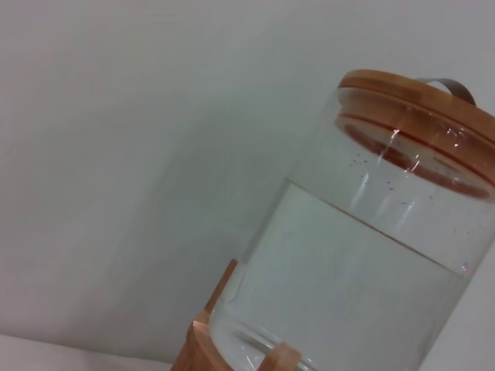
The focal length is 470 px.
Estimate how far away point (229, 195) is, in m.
0.44
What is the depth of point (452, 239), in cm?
28.9
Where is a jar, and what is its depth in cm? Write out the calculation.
Position in the image: (363, 256)
Edges: (278, 203), (452, 309)
Span in pixels = √((452 − 278)² + (309 − 203)²) = 204 px
Real span ≈ 12.9 cm
Depth = focal length × real span ÷ span in pixels = 470 × 12.9 ÷ 204 = 29.7 cm
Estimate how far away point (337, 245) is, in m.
0.29
